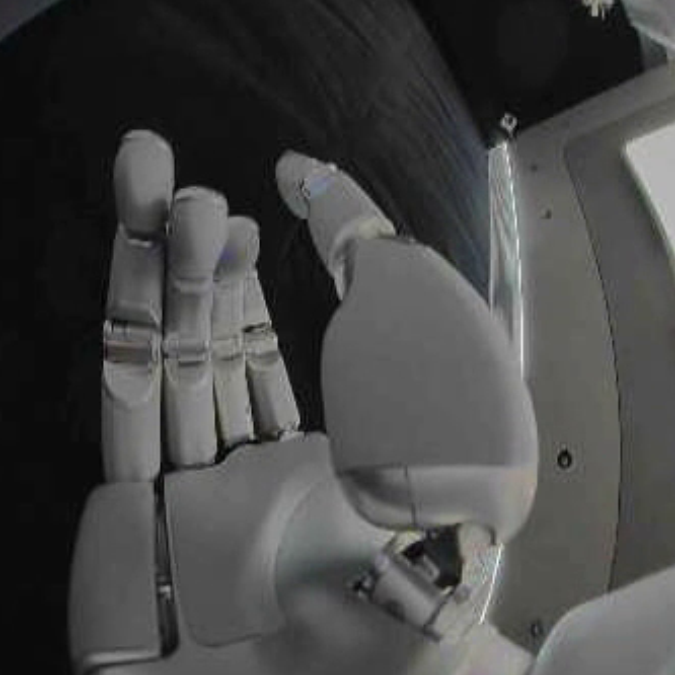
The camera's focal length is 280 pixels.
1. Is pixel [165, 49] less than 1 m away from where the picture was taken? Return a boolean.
true
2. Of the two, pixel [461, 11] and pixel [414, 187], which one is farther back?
pixel [461, 11]
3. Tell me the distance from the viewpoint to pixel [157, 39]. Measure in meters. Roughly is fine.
0.4
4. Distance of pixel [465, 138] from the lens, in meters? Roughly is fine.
1.7
